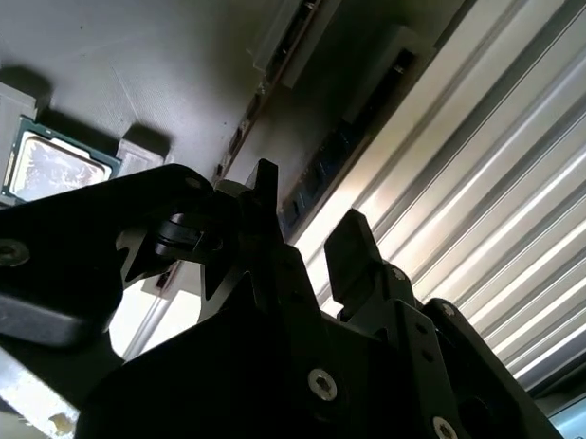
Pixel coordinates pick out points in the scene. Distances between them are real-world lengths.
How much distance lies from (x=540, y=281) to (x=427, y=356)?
190mm

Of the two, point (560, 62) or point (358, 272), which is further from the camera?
point (560, 62)

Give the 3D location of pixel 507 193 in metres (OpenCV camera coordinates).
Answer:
(0.110, -0.013, 0.192)

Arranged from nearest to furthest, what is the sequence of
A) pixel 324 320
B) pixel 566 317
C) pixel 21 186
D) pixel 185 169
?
pixel 324 320, pixel 185 169, pixel 21 186, pixel 566 317

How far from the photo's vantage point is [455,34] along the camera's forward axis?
149mm

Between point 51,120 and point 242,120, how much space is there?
7.4 cm

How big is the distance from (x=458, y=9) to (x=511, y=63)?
34mm

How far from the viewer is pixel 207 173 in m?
0.164

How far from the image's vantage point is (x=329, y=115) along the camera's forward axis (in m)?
0.155

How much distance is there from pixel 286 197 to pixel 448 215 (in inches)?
3.46

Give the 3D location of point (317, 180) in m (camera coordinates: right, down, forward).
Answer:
(0.010, -0.016, 0.154)

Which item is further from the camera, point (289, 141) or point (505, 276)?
point (505, 276)

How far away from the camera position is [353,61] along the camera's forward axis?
0.474 ft

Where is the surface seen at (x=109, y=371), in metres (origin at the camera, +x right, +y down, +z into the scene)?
(-0.032, 0.026, 0.064)

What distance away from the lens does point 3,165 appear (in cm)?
14.3

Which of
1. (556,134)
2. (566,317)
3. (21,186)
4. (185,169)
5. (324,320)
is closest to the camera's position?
(324,320)

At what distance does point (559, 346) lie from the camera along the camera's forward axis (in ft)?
0.876

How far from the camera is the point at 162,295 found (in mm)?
169

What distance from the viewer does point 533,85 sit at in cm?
16.3

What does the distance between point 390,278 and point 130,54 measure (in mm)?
121

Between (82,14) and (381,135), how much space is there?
12.4 centimetres

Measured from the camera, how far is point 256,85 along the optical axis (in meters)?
0.145
